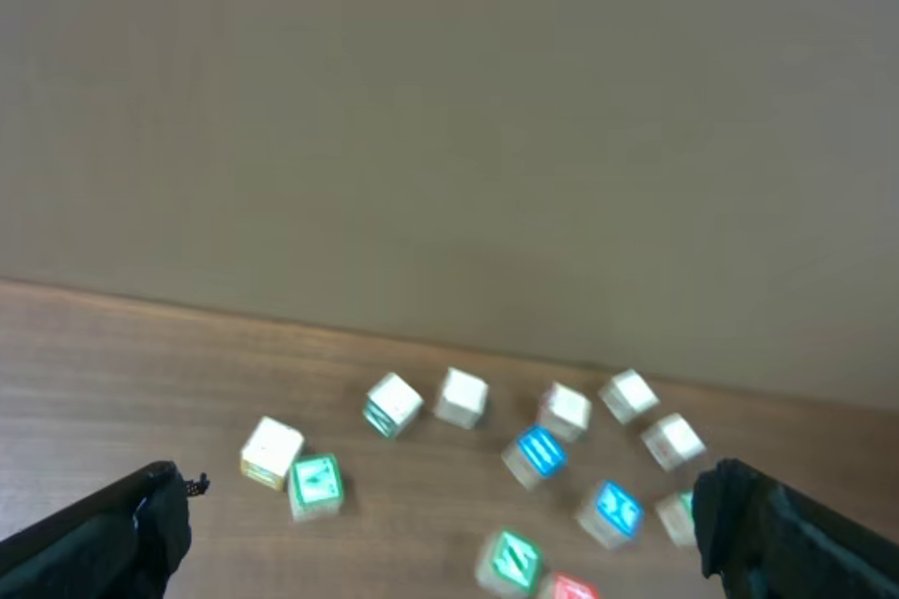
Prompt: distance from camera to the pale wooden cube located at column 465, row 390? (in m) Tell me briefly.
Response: Close to 0.429 m.

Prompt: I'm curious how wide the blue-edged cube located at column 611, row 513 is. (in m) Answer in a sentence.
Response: That'd be about 0.041 m.

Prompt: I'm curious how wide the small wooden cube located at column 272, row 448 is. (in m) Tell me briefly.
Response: About 0.034 m across.

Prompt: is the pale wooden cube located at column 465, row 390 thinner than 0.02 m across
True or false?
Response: false

